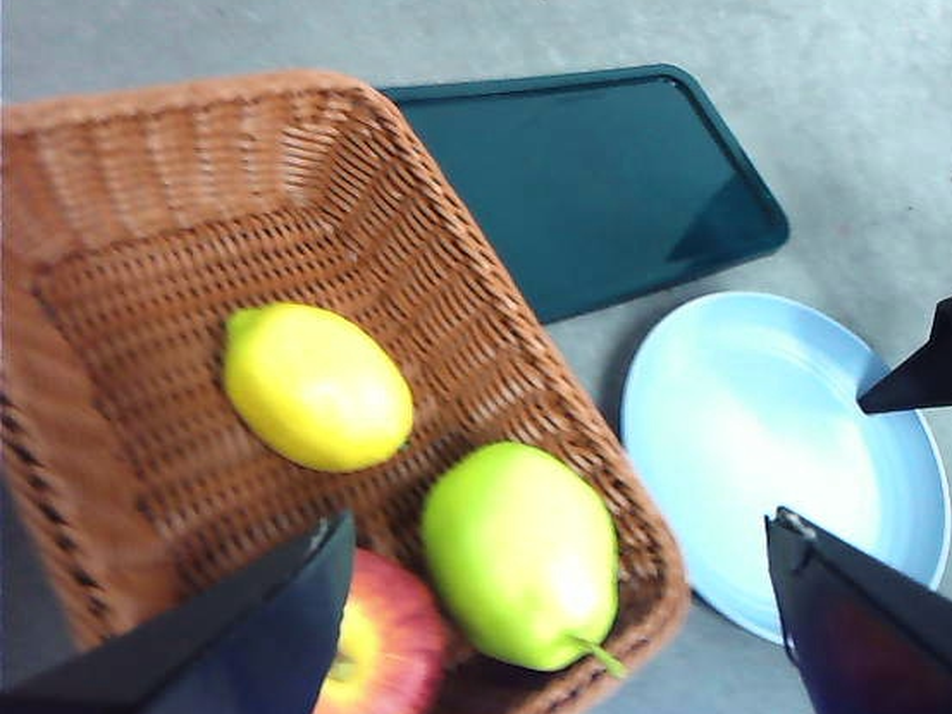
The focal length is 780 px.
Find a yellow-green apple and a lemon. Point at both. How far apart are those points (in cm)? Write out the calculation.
Yellow-green apple: pixel (520, 554), depth ≈ 27.0 cm
Lemon: pixel (319, 386), depth ≈ 29.1 cm
Gap across the image ≈ 9.6 cm
Depth gap = 29.1 − 27.0 = 2.1 cm
Total distance = √(gap across the image² + depth gap²) = √(9.6² + 2.1²) = 9.8 cm
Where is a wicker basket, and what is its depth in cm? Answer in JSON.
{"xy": [209, 171], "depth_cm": 35.1}
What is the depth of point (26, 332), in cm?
28.2
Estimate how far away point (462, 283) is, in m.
0.351
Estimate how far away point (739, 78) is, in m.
0.617
